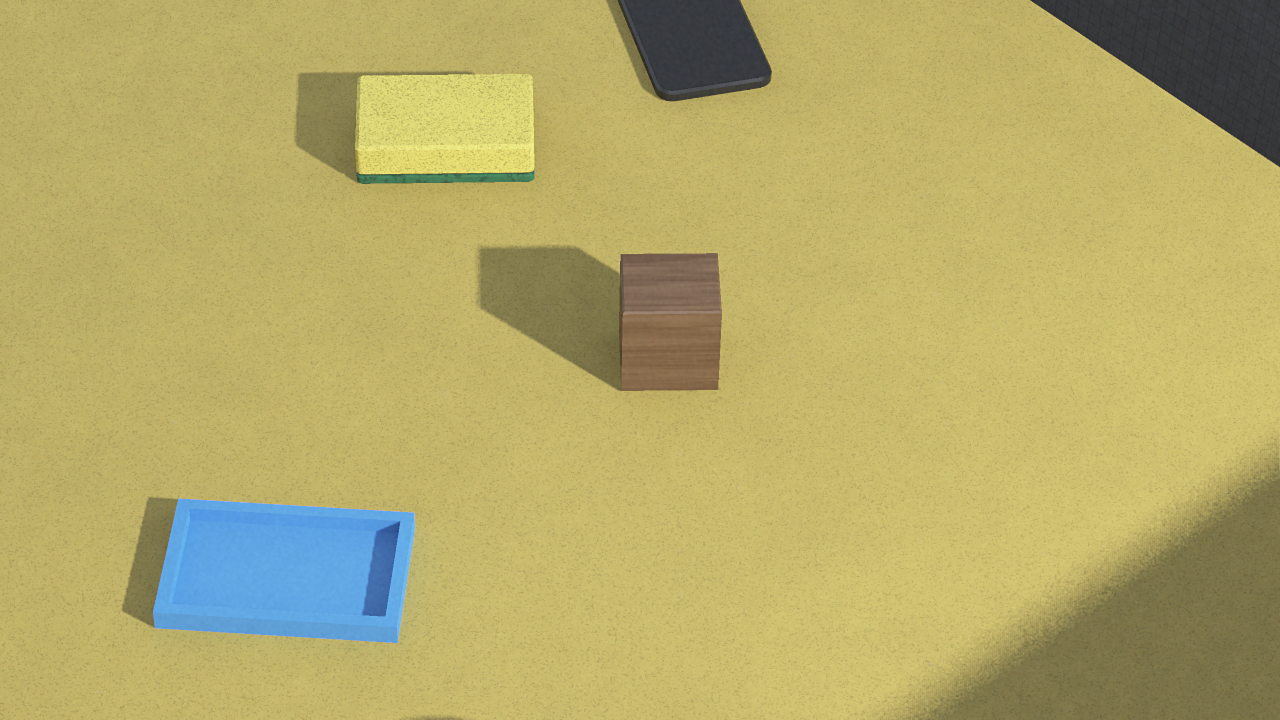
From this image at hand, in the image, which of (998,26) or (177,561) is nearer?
(177,561)

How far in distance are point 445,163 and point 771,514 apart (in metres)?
0.301

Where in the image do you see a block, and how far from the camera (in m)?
(669, 321), 1.668 m

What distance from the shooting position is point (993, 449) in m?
1.679

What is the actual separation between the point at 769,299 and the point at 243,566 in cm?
33.1

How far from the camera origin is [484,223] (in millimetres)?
1794

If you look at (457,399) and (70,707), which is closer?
(70,707)

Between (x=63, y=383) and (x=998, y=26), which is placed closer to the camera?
(x=63, y=383)

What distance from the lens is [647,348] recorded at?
1.681m

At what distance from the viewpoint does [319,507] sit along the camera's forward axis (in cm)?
162.6

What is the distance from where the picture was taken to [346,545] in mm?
1620

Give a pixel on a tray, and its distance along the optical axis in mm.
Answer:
[285,570], 1607 mm

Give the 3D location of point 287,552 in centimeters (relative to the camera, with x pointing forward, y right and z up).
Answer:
(161.6, -17.4, -9.5)

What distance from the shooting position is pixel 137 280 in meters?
1.757

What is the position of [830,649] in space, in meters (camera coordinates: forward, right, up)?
(1.582, 0.092, -0.140)

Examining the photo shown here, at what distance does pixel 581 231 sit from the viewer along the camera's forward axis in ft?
5.876

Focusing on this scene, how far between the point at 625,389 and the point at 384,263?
162 millimetres

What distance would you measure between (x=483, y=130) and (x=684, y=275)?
0.608 feet

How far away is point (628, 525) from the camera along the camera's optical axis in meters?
1.637
